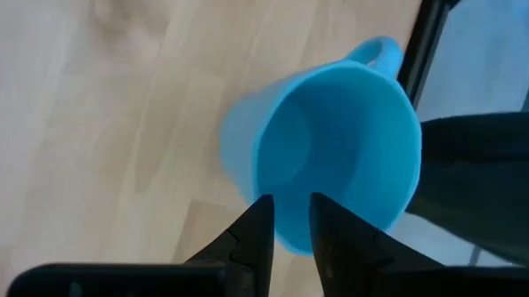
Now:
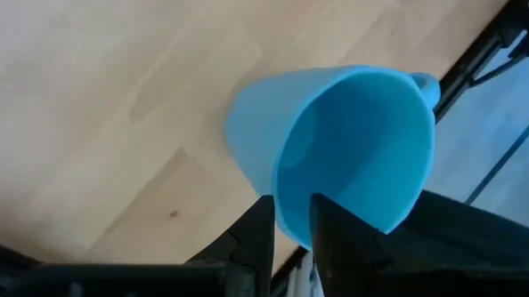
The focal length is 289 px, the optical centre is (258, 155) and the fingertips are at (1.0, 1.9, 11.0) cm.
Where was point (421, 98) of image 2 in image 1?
[383, 77]
